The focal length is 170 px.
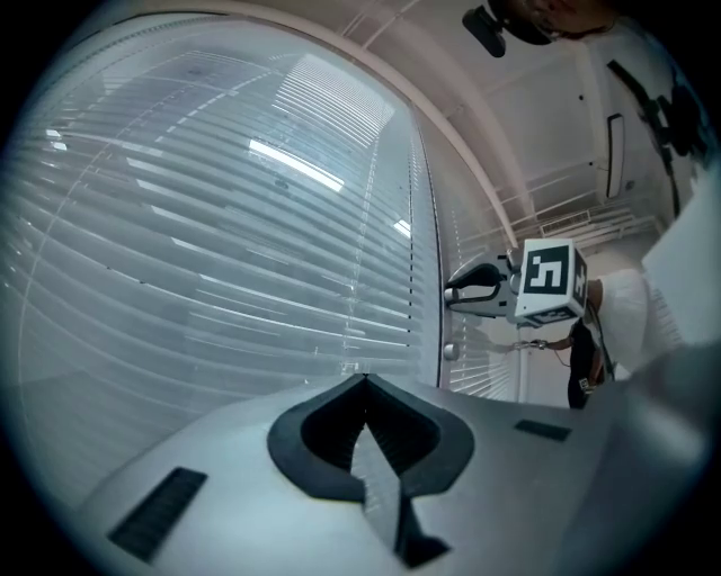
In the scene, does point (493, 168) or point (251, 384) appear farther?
point (493, 168)

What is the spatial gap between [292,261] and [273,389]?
11.9 centimetres

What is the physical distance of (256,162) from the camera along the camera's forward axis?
14.9 cm

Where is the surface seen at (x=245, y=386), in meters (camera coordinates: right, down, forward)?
(-0.095, 0.081, 0.111)

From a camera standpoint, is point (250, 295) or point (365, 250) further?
point (365, 250)

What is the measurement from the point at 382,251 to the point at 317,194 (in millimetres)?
116

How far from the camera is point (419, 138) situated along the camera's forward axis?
1.582 ft

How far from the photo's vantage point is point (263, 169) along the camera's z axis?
0.15m

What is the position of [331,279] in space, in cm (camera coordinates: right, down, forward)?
(-3.2, -0.9, 18.1)

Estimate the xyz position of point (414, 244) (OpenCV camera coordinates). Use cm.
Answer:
(9.2, -7.6, 28.6)

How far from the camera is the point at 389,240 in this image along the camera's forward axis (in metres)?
0.25

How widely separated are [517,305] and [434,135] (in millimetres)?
1004

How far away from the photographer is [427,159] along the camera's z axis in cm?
45.6

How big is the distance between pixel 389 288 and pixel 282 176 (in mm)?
195

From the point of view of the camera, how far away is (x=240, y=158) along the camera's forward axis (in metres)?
0.14

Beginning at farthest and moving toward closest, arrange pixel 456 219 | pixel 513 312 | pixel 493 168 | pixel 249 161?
pixel 493 168 → pixel 456 219 → pixel 513 312 → pixel 249 161

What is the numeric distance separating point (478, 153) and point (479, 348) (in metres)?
2.95

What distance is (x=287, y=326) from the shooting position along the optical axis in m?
0.14

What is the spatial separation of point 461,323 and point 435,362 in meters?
0.18

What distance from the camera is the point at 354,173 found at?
239mm

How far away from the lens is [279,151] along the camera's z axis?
0.17m

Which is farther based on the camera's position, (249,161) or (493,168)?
(493,168)

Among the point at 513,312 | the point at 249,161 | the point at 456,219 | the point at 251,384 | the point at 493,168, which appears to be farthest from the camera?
the point at 493,168
